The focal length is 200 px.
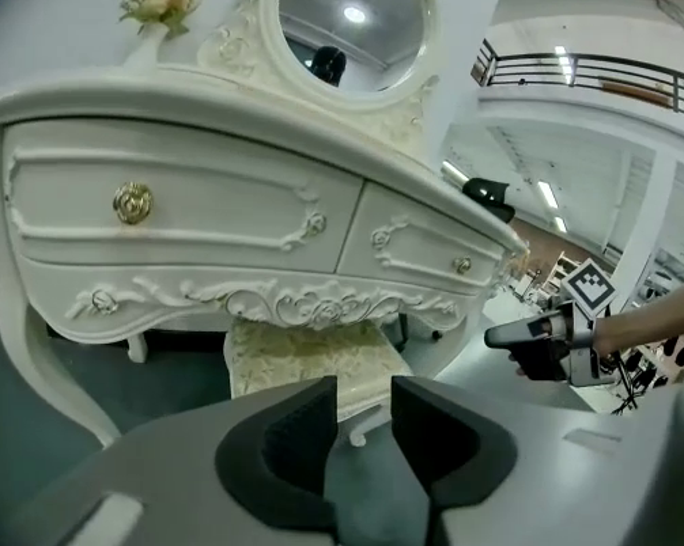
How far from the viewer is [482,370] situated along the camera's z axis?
107.1 centimetres

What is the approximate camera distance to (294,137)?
0.15 m

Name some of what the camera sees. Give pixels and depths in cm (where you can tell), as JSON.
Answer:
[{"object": "stool", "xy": [295, 352], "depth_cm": 35.9}, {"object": "brass knob", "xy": [133, 203]}, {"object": "oval mirror", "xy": [354, 12]}]

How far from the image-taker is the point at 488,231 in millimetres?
287

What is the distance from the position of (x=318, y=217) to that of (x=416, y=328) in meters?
1.36

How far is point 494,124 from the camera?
1973 mm

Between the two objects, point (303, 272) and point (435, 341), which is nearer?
point (303, 272)

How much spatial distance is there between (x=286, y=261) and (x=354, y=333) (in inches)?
11.18

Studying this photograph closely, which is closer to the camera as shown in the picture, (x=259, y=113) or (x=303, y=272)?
(x=259, y=113)

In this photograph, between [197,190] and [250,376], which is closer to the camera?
[197,190]

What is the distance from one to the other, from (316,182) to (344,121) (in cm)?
42.2

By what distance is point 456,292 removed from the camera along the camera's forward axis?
0.35 m

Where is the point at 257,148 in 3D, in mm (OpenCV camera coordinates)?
(-71, -103, 153)

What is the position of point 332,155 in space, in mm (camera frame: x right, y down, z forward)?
(-10, -106, 173)

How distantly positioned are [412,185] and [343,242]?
10.3 cm

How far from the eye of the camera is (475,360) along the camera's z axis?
1.14 metres

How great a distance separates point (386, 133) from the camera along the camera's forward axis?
52.9cm

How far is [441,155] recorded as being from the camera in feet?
2.07
